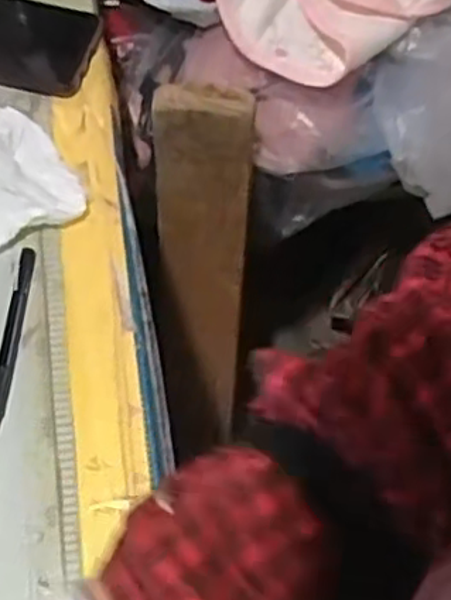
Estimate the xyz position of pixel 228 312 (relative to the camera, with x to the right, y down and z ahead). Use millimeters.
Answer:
(2, 12, 768)

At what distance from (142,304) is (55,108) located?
0.533 ft

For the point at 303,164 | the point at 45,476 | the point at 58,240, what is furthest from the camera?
the point at 303,164

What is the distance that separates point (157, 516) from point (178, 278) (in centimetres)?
47.8

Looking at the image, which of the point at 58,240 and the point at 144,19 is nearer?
the point at 58,240

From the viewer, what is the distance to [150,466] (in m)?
0.45

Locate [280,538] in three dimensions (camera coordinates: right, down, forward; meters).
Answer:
(0.019, 0.083, 0.279)

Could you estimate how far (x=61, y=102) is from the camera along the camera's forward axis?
56.0 centimetres

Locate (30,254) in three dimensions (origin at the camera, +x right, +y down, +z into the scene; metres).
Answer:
(-0.124, -0.029, 0.502)

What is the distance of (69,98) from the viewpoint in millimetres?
564

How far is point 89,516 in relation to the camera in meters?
0.43

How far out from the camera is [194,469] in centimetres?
30.8

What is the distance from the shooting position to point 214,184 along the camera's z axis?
64.7 cm

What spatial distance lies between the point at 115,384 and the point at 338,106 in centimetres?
31.7

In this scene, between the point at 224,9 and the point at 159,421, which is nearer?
the point at 159,421

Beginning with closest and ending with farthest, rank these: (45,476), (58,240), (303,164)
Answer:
(45,476), (58,240), (303,164)

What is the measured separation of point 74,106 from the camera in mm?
561

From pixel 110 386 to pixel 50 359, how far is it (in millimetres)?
41

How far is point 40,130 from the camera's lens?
1.795ft

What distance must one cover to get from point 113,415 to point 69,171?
0.558 feet

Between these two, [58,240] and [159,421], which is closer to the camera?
[159,421]

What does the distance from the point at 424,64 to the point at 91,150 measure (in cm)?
29.0

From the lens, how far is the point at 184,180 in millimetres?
649
